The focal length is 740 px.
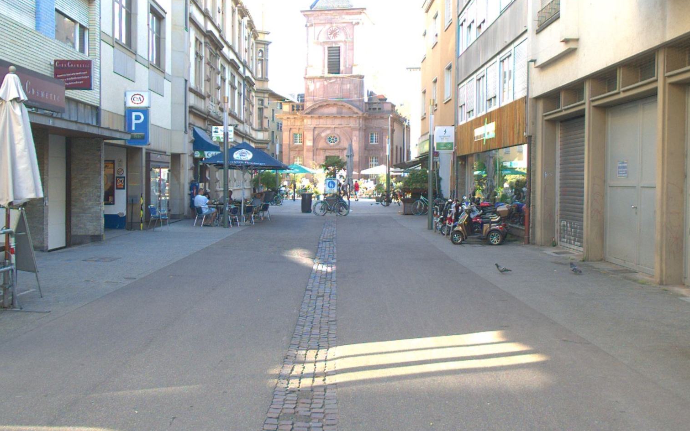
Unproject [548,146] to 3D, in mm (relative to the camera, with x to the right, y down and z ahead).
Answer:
(5212, -1700, 18948)

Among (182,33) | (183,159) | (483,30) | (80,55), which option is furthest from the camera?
(183,159)

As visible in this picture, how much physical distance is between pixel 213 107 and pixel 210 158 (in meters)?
6.01

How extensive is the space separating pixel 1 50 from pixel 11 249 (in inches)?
229

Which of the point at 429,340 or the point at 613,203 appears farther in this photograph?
the point at 613,203

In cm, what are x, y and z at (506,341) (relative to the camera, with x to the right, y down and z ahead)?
(166, 123, 765)

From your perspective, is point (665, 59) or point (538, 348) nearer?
point (538, 348)

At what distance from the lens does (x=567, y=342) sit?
7542 millimetres

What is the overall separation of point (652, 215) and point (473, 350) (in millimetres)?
7676

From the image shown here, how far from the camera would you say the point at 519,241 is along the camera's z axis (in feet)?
66.8

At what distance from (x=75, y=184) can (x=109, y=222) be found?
497 cm

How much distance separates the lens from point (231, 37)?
141 ft

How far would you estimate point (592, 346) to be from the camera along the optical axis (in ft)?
24.1

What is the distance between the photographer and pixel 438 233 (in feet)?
77.8

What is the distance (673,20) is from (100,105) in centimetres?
1360

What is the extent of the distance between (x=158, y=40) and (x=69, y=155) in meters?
9.03

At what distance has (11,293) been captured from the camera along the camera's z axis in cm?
1020

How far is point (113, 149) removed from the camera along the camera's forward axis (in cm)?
2362

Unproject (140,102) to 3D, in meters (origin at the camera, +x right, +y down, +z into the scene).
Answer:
(-6.00, -3.16, 21.51)

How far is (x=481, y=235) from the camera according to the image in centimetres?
1993

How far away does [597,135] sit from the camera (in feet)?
50.5

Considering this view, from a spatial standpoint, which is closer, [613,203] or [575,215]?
[613,203]

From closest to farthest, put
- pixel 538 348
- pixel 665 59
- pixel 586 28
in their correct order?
pixel 538 348 < pixel 665 59 < pixel 586 28
